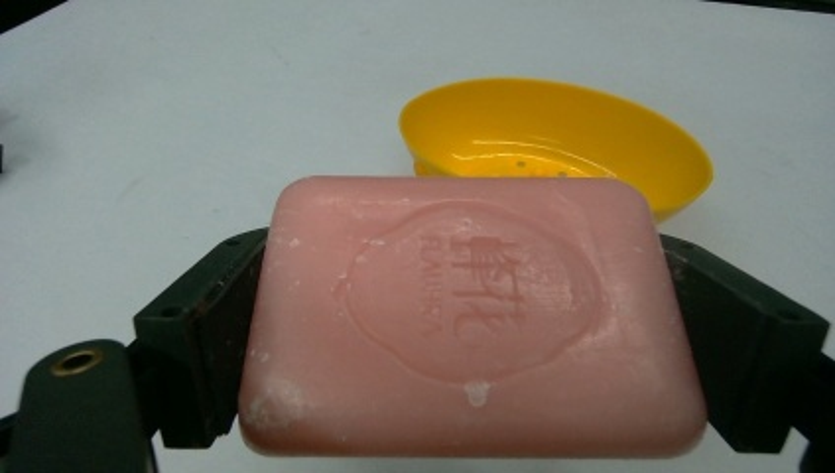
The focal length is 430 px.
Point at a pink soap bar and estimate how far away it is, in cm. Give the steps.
Pixel: (467, 334)
Opposite edges: (255, 317), (678, 317)
Size in pixels = 678 − 255 = 423 px
Physical size ≈ 7.2 cm
Depth = focal length × physical size ÷ size in pixels = 430 × 7.2 ÷ 423 = 7.3 cm
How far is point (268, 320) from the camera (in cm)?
7.1
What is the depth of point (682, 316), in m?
0.078
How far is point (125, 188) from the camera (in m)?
0.273
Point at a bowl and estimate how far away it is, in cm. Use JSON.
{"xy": [485, 127], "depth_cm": 21.4}
